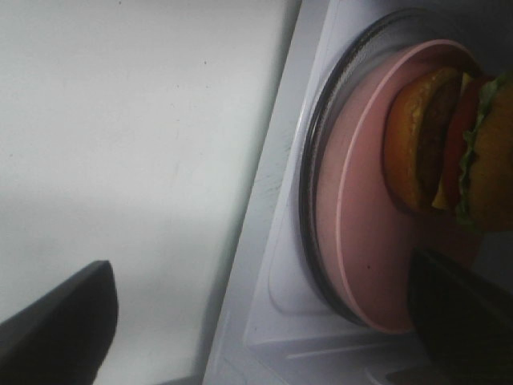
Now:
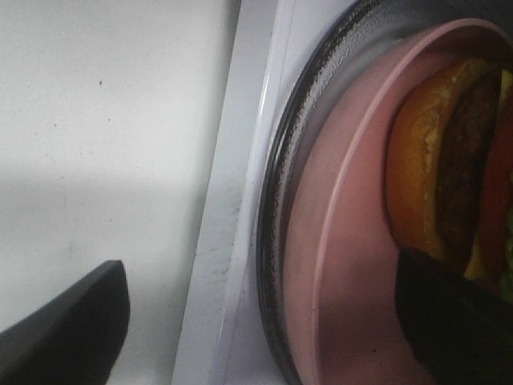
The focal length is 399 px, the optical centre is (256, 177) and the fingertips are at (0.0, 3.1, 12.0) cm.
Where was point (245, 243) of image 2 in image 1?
[292, 171]
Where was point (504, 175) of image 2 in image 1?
[461, 133]
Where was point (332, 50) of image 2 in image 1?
[356, 53]
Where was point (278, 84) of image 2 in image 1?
[320, 72]
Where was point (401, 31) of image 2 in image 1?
[400, 46]
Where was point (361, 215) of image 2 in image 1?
[365, 165]
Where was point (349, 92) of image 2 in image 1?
[365, 76]
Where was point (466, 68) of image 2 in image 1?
[441, 72]
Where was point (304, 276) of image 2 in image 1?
[333, 182]
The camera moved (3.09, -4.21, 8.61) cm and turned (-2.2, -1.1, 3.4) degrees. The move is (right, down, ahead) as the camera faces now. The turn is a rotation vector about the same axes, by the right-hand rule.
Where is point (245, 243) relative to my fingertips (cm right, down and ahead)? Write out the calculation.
Same point in image 1: (292, 171)
Lens distortion: small
Corrected for the turn = (292, 171) rotated by (2.2, 1.1, -3.4) degrees = (299, 153)
Shift in y = 153 - 243 = -90 px
Pixels from centre = 153 - 177 = -24 px
Depth = (focal length · move down - pixels from centre · move ahead) / shift = (399 · (-4.21) - (-24) · 8.61) / (-90) = (-1679.79 - (-206.64)) / (-90) = -1473.15 / (-90) = 16.4 cm
Right of the camera = (x - centre x) · depth / focal length = (245 - 256) · 16.4 / 399 = -0.5 cm
Down from the camera = (y - centre y) · depth / focal length = (243 - 177) · 16.4 / 399 = 2.7 cm
Offset = (right, down, depth) - fingertips = (-0.5, 2.7, 16.4) - (0.0, 3.1, 12.0) = (-0.5, -0.4, 4.4) cm
Would closing now pinch that exact spot? no
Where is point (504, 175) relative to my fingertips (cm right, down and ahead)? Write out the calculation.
Same point in image 1: (461, 133)
Lens distortion: small
Corrected for the turn = (461, 133) rotated by (2.2, 1.1, -3.4) degrees = (468, 104)
Shift in y = 104 - 175 = -71 px
Pixels from centre = 104 - 177 = -73 px
Depth = (focal length · move down - pixels from centre · move ahead) / shift = (399 · (-4.21) - (-73) · 8.61) / (-71) = (-1679.79 - (-628.53)) / (-71) = -1051.26 / (-71) = 14.8 cm
Right of the camera = (x - centre x) · depth / focal length = (504 - 256) · 14.8 / 399 = 9.2 cm
Down from the camera = (y - centre y) · depth / focal length = (175 - 177) · 14.8 / 399 = -0.1 cm
Offset = (right, down, depth) - fingertips = (9.2, -0.1, 14.8) - (0.0, 3.1, 12.0) = (9.2, -3.2, 2.8) cm
Would closing now pinch that exact spot? no
